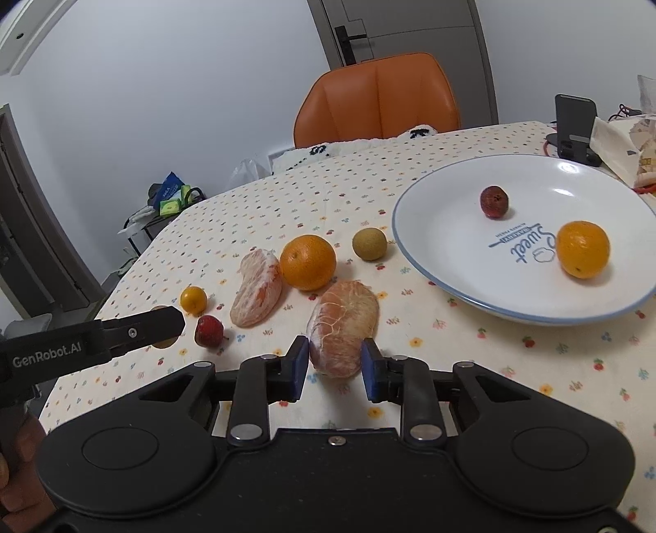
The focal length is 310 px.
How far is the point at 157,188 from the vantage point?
172.6 centimetres

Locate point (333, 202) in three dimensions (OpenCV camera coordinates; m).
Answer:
(-0.005, -0.080, 0.355)

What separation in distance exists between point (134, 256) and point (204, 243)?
204.9cm

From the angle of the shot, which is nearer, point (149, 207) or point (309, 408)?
point (309, 408)

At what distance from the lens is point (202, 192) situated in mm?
1823

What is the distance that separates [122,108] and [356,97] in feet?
5.64

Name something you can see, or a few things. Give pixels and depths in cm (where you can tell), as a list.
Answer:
- peeled pomelo segment (345, 316)
- phone stand (574, 123): 27.8 cm
- white plate (451, 230): 23.0 cm
- dark red fruit (494, 202): 22.0 cm
- small orange (583, 249): 13.7 cm

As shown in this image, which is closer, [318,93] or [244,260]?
[244,260]

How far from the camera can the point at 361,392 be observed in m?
0.15

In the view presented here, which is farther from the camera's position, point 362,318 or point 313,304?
point 313,304

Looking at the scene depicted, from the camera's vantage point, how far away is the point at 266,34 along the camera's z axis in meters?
1.25

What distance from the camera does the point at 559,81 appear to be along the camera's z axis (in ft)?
2.52

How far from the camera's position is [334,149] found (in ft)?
2.44

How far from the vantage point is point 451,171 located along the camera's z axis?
25.3 cm

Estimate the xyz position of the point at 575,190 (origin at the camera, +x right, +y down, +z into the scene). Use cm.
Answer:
(20.7, -7.0, 20.1)

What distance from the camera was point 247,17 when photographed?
118.0 centimetres

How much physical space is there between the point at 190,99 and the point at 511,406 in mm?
1970

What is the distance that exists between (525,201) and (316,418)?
23.9 cm
